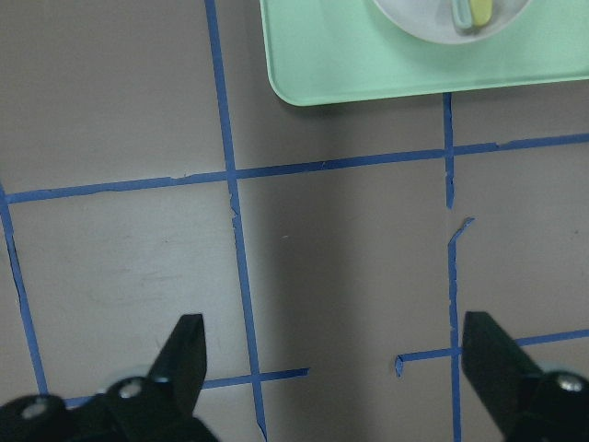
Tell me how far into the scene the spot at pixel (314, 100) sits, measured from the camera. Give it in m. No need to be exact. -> 0.44 m.
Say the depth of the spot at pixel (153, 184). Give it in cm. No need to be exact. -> 45 cm.
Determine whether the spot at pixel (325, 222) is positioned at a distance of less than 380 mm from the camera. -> No.
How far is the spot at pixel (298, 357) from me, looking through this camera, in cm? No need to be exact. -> 50 cm.
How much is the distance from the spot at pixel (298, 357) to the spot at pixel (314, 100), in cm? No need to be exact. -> 29 cm.
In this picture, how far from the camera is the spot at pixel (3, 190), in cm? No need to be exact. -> 44 cm.
